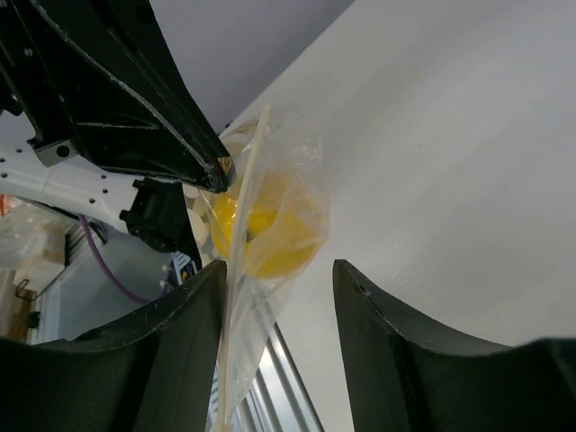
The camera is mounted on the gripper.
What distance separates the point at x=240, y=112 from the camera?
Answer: Approx. 0.777 m.
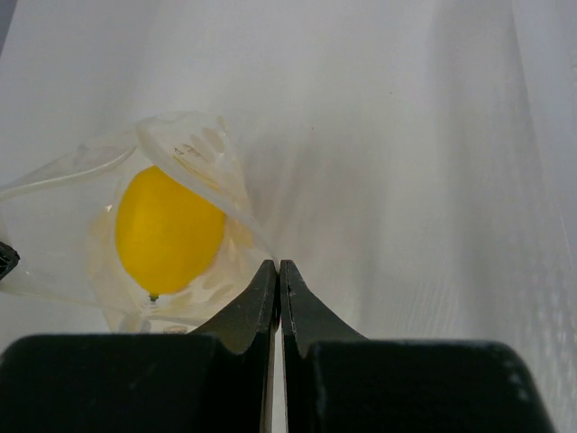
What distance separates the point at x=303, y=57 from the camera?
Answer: Approx. 0.290 m.
